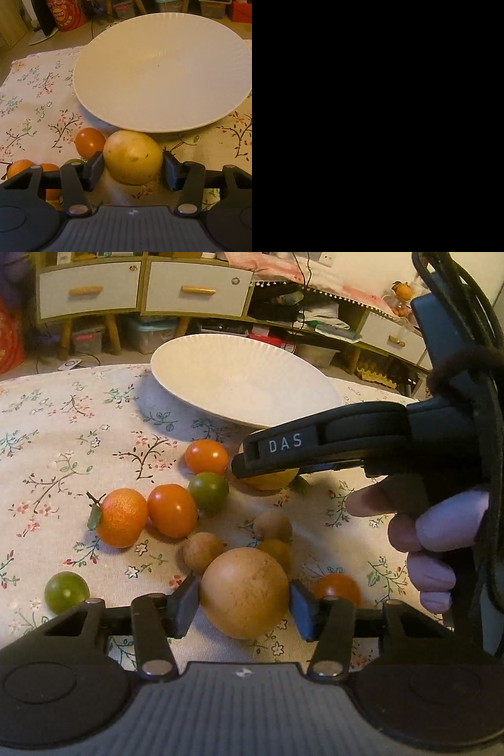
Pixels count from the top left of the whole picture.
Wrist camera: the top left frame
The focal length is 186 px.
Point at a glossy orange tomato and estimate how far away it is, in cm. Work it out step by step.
Location: (90, 146)
Opposite edges: (76, 150), (102, 133)
Size in pixels = √((102 − 76)² + (150 − 133)²) = 31 px
Real size ≈ 3.1 cm
Depth = focal length × real size / size in pixels = 186 × 3.1 / 31 = 18.6 cm
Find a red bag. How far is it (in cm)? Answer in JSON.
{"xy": [64, 9], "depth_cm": 102.0}
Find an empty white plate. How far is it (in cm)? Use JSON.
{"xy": [164, 82], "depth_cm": 21.9}
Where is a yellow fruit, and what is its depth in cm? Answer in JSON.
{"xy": [133, 157], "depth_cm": 12.1}
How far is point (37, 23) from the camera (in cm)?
137.7
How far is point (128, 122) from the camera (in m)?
0.152
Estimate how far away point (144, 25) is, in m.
0.257
